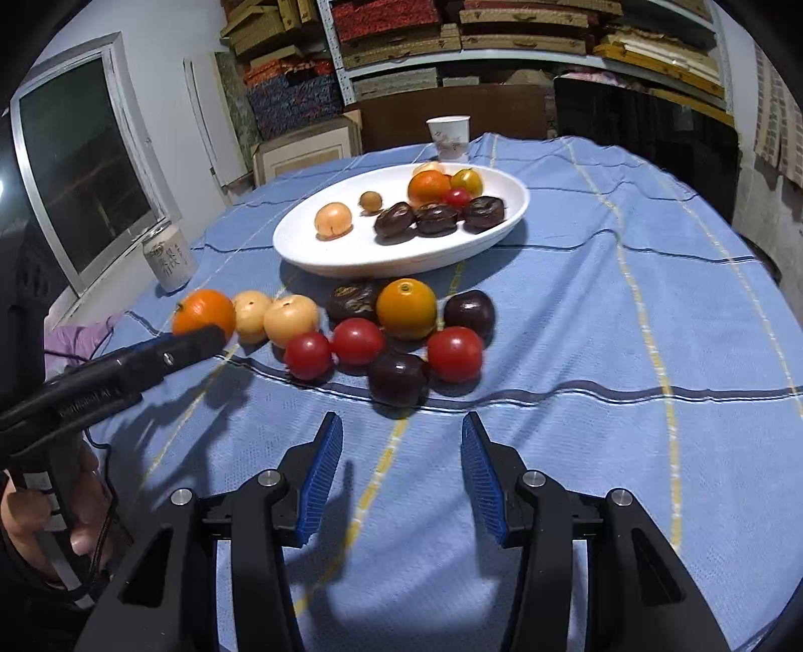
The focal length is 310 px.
width of the yellow-orange tomato at column 405, row 304 (centimetres)? -> 3.5cm
What is the true 3D distance from the yellow-orange tomato at column 405, row 304 to the pale round fruit at column 291, row 315 (centimetres)? -> 7.5cm
Which is further off, the yellow-orange tomato at column 405, row 304 or the paper cup? -> the paper cup
Give the depth of the pale round fruit at column 291, row 315 relative to the camera. I need it in centimetres. -> 18.9cm
